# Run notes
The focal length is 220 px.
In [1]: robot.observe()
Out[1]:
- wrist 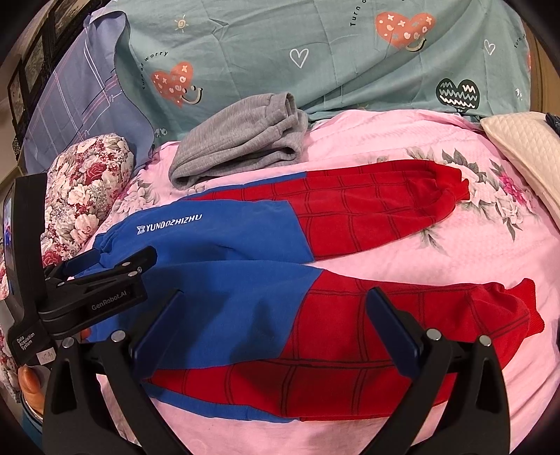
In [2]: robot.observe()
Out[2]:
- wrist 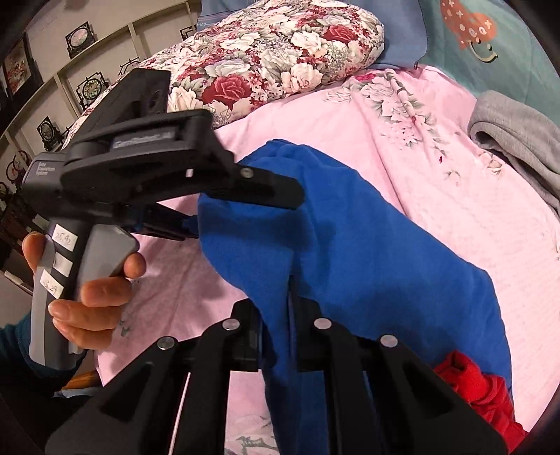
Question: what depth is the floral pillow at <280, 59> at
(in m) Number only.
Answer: 0.291

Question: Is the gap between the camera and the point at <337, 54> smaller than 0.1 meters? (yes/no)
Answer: No

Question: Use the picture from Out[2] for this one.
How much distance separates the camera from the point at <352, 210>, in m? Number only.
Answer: 0.153

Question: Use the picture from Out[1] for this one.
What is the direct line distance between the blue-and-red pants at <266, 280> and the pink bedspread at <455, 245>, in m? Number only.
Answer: 0.205

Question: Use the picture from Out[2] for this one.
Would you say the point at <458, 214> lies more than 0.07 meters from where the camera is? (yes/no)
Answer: Yes

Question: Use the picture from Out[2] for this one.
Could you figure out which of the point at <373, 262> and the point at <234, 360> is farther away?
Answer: point at <373, 262>

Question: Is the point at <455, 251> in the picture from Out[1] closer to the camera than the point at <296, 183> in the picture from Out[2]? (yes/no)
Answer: No

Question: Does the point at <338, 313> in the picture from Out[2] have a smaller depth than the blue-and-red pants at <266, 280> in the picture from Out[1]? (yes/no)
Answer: Yes

